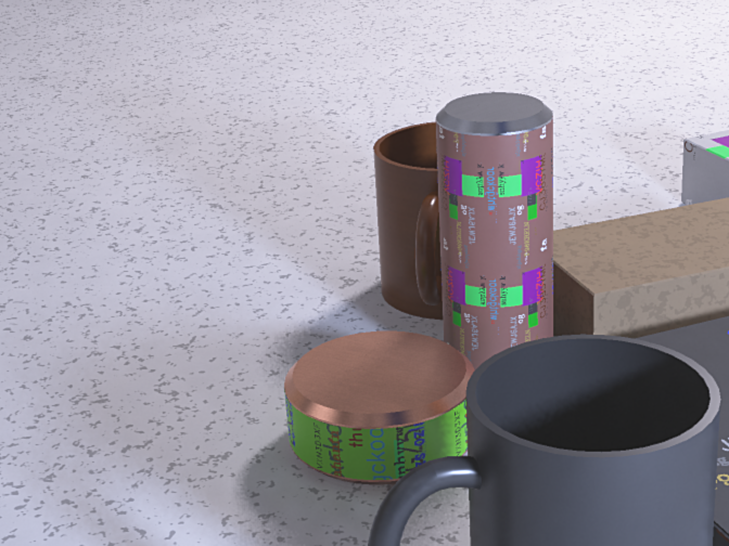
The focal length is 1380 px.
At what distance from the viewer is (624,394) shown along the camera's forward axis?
1.532 ft

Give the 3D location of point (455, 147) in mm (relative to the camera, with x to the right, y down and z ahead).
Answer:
(40, -56, 612)

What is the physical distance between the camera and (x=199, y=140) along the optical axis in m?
1.031

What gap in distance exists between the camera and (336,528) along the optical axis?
560 millimetres

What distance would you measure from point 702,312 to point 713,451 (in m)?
0.266

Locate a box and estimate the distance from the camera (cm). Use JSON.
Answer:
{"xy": [686, 270], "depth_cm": 66.9}

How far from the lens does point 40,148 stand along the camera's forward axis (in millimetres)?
1034

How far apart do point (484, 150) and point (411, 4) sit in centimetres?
81.8

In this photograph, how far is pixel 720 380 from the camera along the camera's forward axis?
23.28 inches

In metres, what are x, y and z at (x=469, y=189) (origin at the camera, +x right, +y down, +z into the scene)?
(0.047, -0.038, 0.615)

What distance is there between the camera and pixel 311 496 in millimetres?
582

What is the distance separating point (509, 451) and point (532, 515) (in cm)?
2.1

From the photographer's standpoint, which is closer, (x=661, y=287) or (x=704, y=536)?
(x=704, y=536)

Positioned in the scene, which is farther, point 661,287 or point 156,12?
point 156,12

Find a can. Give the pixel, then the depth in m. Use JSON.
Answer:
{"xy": [378, 405], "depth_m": 0.579}

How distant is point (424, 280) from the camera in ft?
2.237

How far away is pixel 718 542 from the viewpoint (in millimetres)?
496

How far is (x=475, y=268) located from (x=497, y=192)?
3.9 cm
